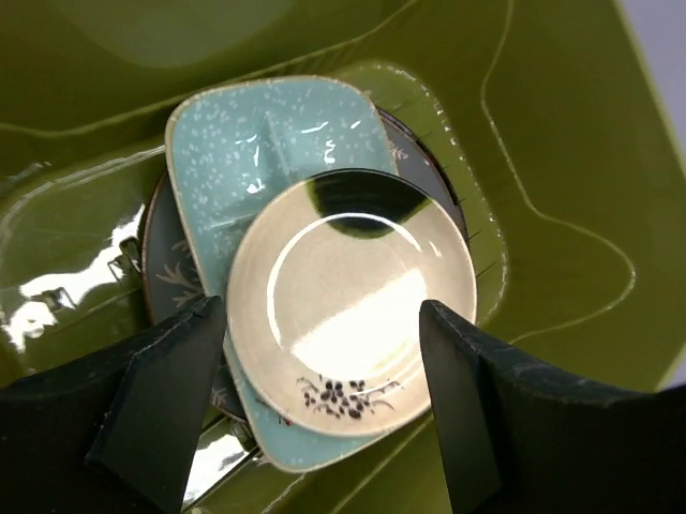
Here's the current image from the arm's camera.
1. Along the approach direction, how far is the plastic bin @ (557, 129) past the fingertips?
About 18.8 cm.
2. How far apart sideways are the gripper tips and the plastic bin @ (557, 129), and in what direction?
Right 16.8 cm.
